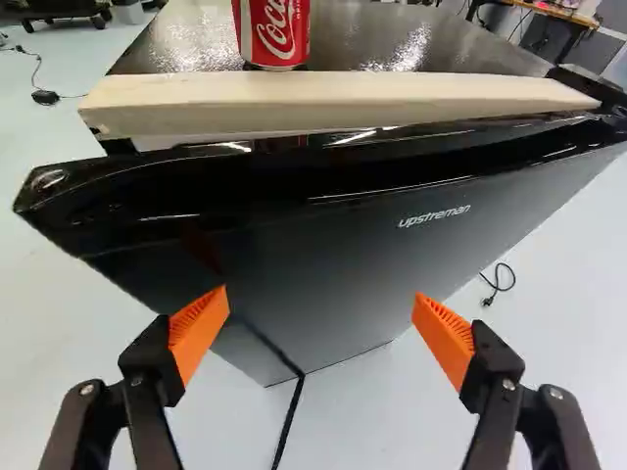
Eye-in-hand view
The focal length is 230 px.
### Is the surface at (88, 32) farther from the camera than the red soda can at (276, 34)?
Yes.

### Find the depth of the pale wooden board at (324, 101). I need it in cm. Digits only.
16.0

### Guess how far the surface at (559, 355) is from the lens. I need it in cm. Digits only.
88.4

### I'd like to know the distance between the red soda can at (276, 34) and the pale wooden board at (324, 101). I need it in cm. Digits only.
6.9

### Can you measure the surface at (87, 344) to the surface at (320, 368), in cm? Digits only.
73.4

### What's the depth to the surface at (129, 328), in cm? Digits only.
75.3

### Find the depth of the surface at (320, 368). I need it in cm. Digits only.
75.7

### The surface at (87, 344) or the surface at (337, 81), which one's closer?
surface at (337, 81)

